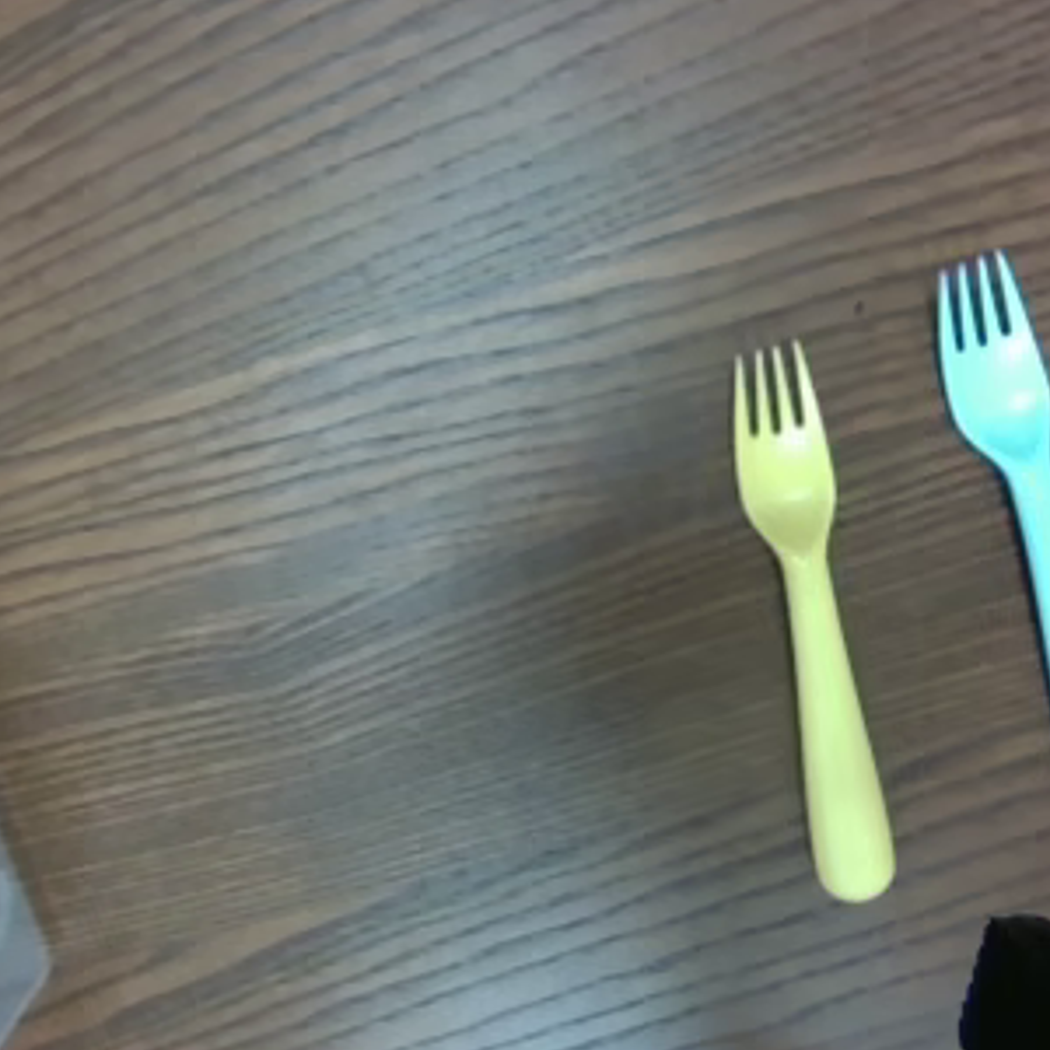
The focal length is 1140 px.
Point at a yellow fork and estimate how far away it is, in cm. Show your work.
Pixel: (789, 495)
Endpoints: (760, 353), (869, 896)
Size in pixels = sqrt((869 - 760)^2 + (896 - 353)^2) = 554 px
Actual size: about 15.7 cm
Depth = focal length * actual size / size in pixels = 1140 * 15.7 / 554 = 32.3 cm
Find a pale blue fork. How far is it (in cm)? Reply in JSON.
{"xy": [992, 355], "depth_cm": 29.9}
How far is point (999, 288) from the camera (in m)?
0.299
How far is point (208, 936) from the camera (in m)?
0.360
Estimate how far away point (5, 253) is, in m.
0.335
